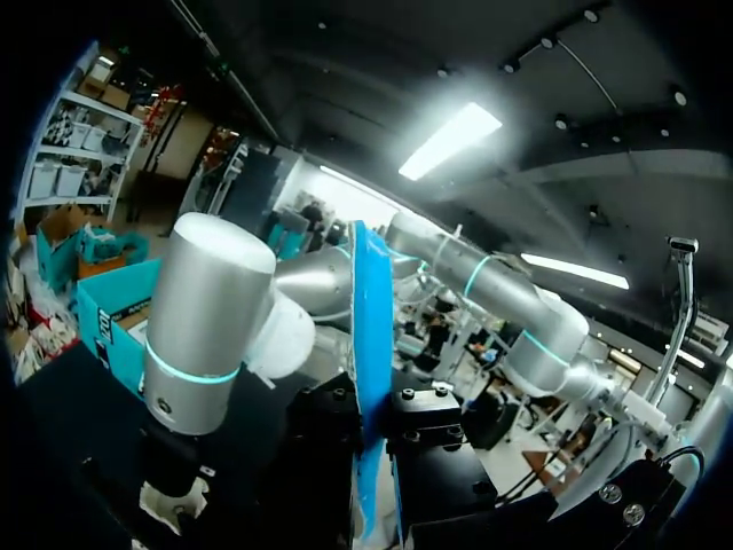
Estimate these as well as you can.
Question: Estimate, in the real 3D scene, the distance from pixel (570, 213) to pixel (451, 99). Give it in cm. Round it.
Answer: 227 cm or so.

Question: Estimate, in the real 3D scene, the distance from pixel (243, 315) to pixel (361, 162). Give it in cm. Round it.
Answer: 497 cm or so.

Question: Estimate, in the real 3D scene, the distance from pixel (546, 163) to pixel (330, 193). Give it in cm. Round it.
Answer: 384 cm or so.

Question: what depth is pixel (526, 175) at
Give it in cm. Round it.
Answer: About 231 cm from the camera.

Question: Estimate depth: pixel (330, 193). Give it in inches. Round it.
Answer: Its depth is about 179 in.

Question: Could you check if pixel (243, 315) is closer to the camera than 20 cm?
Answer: yes

